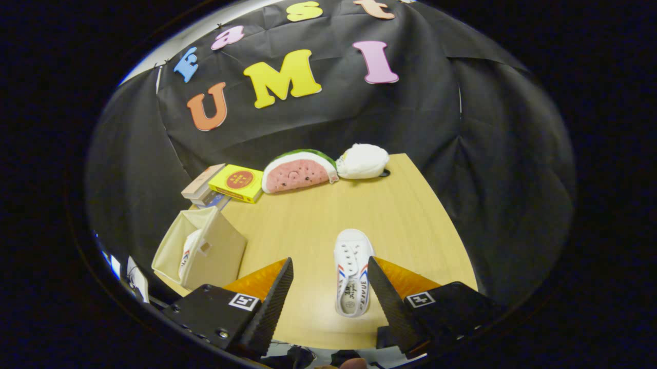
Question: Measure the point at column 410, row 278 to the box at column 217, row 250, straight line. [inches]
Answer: Somewhere around 16.3 inches.

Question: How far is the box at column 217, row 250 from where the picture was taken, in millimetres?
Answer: 305 millimetres.

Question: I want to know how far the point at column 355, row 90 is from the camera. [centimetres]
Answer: Depth: 63.9 centimetres.

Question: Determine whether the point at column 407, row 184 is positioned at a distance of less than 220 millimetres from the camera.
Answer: no

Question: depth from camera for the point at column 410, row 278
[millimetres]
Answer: About 96 millimetres from the camera.

